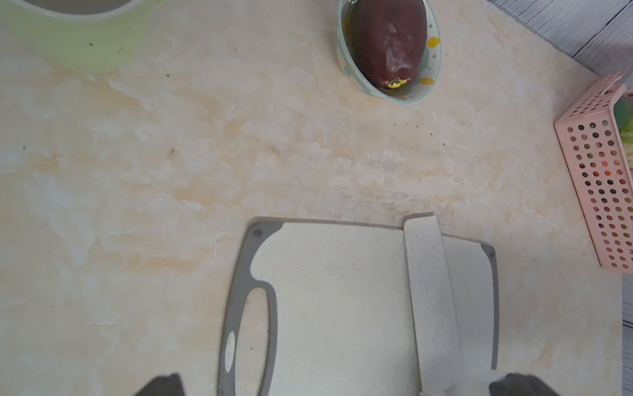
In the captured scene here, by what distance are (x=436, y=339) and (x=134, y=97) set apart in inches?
14.77

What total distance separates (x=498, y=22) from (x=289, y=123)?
36.6cm

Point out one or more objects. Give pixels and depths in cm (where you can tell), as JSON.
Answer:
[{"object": "pale green mug", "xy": [68, 10]}, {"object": "patterned bowl", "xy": [433, 37]}, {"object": "knife", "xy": [430, 290], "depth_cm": 39.4}, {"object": "dark purple eggplant", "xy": [387, 26], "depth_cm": 28.9}]

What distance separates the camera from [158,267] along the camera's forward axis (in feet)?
0.871

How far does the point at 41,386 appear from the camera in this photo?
0.764ft

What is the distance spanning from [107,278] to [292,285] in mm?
141

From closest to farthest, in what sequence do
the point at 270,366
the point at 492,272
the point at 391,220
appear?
the point at 270,366, the point at 391,220, the point at 492,272

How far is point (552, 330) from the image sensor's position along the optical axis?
0.511 metres

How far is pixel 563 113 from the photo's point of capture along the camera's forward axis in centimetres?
53.8

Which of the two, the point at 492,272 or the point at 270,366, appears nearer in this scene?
the point at 270,366

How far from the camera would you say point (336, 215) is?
339mm

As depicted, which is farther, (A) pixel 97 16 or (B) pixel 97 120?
(B) pixel 97 120

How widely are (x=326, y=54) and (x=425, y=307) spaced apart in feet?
0.907

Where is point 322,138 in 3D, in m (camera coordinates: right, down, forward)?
(0.007, -0.053, 0.335)

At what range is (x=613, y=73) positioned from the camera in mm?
577

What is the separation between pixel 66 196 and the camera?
240 mm

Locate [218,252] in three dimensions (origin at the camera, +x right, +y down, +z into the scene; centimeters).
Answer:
(-7.8, 4.1, 28.6)

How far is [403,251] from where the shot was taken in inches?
14.84
